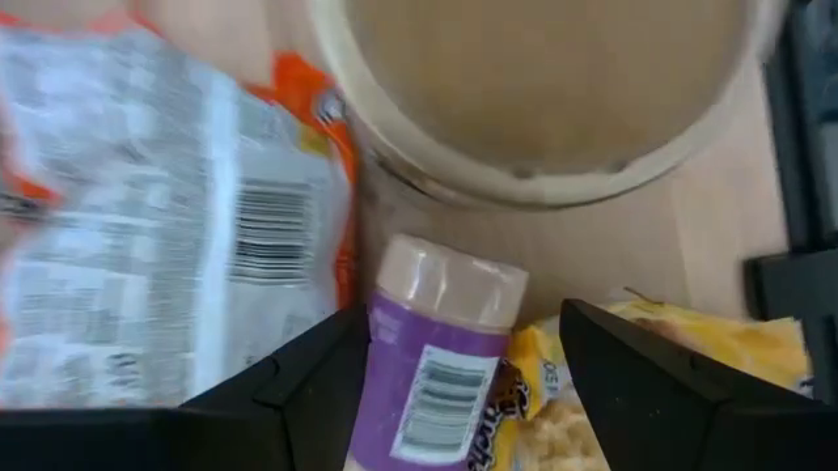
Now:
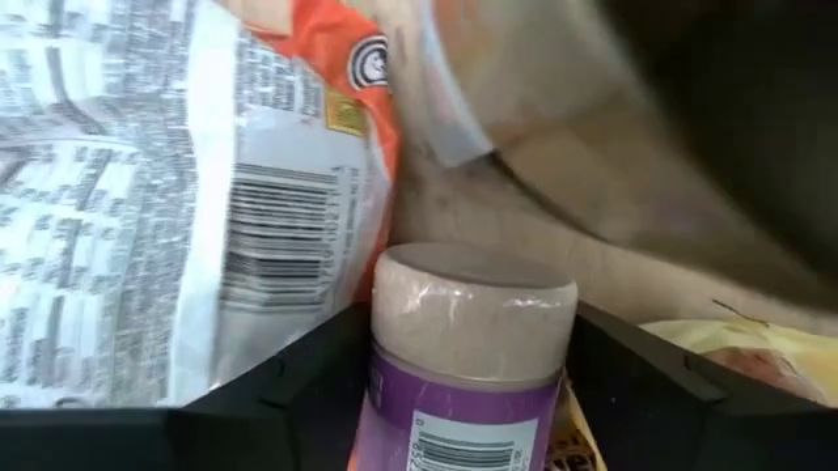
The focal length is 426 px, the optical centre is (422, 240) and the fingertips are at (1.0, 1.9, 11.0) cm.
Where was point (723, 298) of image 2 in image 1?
[632, 286]
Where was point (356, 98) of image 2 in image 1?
[323, 131]
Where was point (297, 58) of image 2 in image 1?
[277, 103]
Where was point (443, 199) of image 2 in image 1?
[391, 206]
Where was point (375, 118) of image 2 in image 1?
[337, 144]
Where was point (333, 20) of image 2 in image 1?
[301, 75]
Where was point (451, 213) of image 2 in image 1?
[398, 215]
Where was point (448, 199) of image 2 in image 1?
[395, 205]
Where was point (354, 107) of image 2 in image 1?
[320, 137]
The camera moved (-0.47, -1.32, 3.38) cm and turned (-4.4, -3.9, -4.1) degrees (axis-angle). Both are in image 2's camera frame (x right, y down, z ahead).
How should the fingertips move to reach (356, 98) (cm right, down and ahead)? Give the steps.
Match in image 1: (323, 131)
Lens distortion: small
With the camera's turn undone = (323, 131) rotated by (4.4, 3.9, 4.1) degrees = (360, 91)
Disparity in y = 91 - 98 = -7 px, too small to triangulate
Estimated depth: about 9.5 cm
Right of the camera = (x - centre x) * depth / focal length = (356 - 422) * 9.5 / 426 = -1.5 cm
Down from the camera = (y - centre y) * depth / focal length = (98 - 240) * 9.5 / 426 = -3.2 cm
From the fingertips = (right, down, depth) - fingertips = (-1.5, -3.2, 9.5) - (1.0, 1.9, 11.0) = (-2.5, -5.1, -1.5) cm
Between the fingers? no
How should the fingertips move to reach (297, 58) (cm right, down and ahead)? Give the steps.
Match in image 1: (277, 103)
Lens distortion: small
With the camera's turn undone = (277, 103) rotated by (4.4, 3.9, 4.1) degrees = (316, 60)
Disparity in x = 316 - 297 = 19 px
Pixels from centre = 316 - 422 = -106 px
Depth = (focal length * move right - pixels from centre * move ahead) / disparity = (426 * (-0.47) - (-106) * 3.38) / 19 = (-200.22 - (-358.28)) / 19 = 158.06 / 19 = 8.3 cm
Right of the camera = (x - centre x) * depth / focal length = (297 - 422) * 8.3 / 426 = -2.4 cm
Down from the camera = (y - centre y) * depth / focal length = (58 - 240) * 8.3 / 426 = -3.5 cm
From the fingertips = (right, down, depth) - fingertips = (-2.4, -3.5, 8.3) - (1.0, 1.9, 11.0) = (-3.4, -5.4, -2.7) cm
Between the fingers? no
